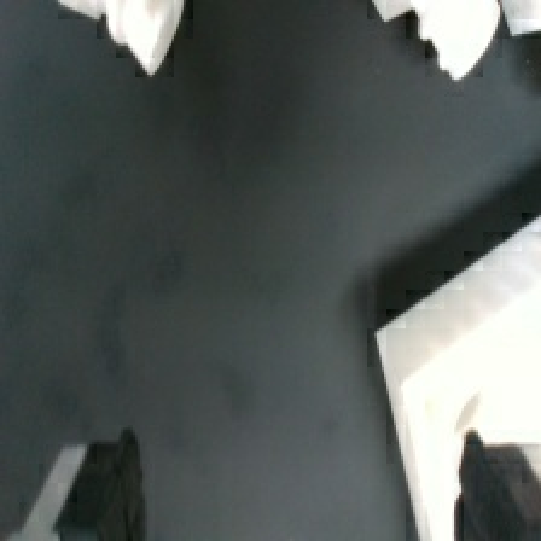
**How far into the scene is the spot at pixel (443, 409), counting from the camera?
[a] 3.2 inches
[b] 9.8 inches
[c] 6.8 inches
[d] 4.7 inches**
c

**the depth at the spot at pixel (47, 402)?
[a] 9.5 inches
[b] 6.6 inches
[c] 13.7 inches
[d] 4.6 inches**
b

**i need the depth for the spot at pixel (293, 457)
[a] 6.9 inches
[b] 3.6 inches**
a

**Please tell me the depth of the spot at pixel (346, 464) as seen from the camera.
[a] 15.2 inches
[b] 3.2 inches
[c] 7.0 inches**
c

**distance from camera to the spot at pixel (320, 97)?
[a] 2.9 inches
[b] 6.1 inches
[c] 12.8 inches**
b

